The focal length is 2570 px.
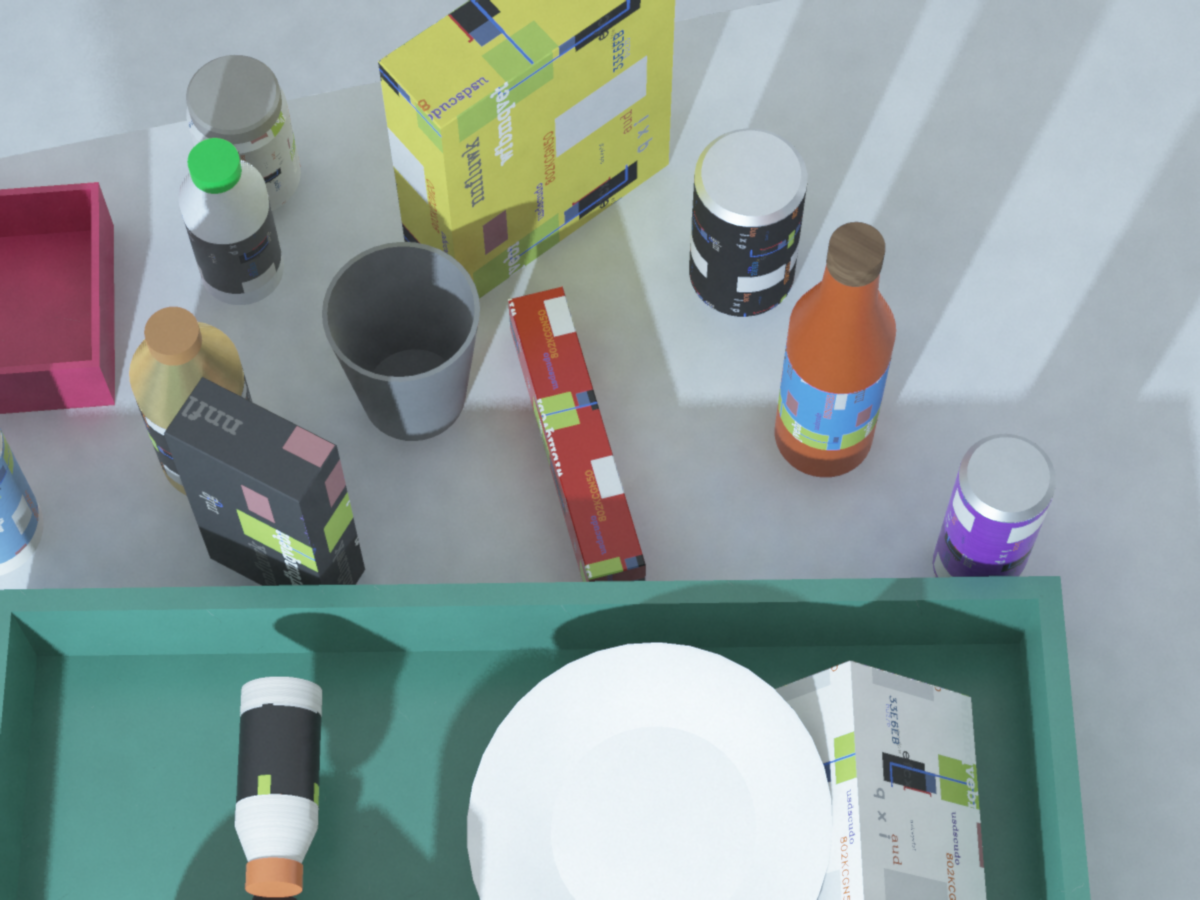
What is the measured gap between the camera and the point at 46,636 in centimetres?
147.0

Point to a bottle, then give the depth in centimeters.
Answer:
(230, 224), 151.3 centimeters

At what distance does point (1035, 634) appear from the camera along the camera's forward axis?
4.744ft

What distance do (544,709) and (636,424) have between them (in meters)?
0.228

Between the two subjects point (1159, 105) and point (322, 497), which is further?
point (1159, 105)

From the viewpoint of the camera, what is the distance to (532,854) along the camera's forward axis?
1.394 metres

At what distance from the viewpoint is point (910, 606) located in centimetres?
144.4

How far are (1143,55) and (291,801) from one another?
29.37 inches

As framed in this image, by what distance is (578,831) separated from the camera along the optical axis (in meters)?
1.398

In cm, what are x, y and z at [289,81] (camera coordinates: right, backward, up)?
(-31.7, -262.9, 37.7)

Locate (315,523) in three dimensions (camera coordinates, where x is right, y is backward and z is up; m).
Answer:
(-0.154, -1.392, -0.040)

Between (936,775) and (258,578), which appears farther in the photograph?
(258,578)

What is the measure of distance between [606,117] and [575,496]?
227mm

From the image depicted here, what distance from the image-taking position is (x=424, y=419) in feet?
4.999

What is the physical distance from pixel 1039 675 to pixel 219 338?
497 millimetres

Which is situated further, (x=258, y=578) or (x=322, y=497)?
(x=258, y=578)

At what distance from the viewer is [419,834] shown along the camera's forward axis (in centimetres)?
145.4

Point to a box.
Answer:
(264, 492)

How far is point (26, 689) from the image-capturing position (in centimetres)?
147.0
